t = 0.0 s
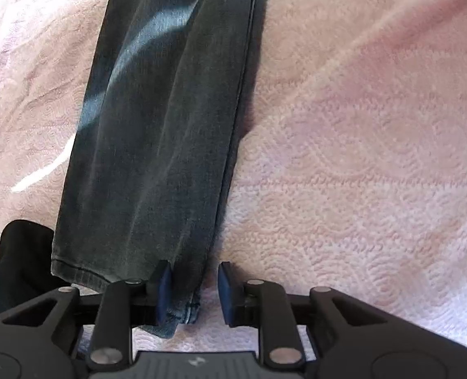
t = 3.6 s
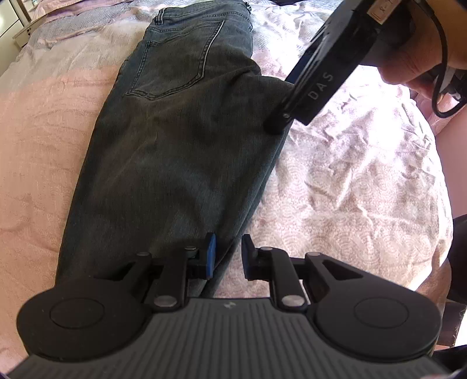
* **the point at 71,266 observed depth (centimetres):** 18
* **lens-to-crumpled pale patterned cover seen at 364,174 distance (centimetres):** 20
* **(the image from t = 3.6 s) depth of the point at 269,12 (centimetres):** 34
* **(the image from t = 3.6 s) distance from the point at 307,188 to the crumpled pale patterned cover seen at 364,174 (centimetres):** 7
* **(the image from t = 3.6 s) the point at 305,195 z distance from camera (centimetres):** 20
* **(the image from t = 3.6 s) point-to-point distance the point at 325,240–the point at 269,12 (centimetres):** 45
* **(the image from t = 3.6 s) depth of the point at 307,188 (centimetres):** 20
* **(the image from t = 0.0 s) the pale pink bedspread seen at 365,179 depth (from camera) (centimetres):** 15
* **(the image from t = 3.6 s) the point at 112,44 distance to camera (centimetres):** 36
